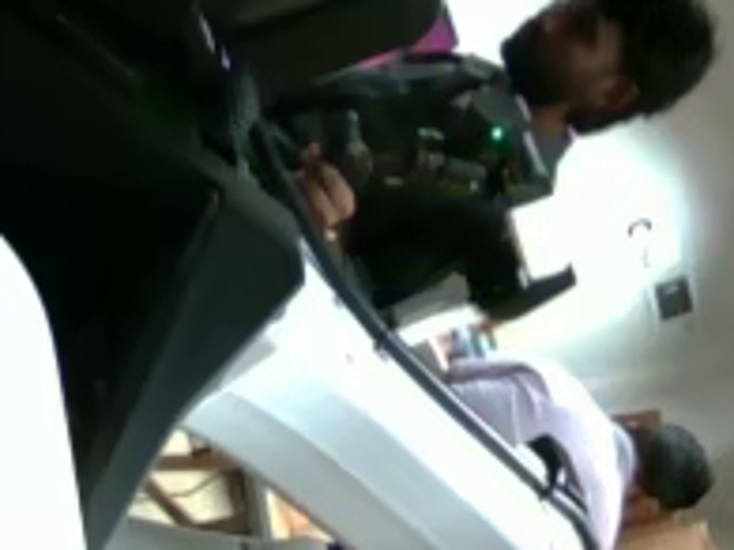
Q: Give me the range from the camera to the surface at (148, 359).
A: Depth: 0.168 m.
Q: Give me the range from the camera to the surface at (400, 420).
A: Depth: 0.383 m.
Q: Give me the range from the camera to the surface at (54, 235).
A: Depth: 0.193 m.
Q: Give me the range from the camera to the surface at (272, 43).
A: Depth: 0.261 m.
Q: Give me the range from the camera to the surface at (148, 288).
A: Depth: 0.185 m.
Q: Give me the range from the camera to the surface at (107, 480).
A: Depth: 0.152 m.
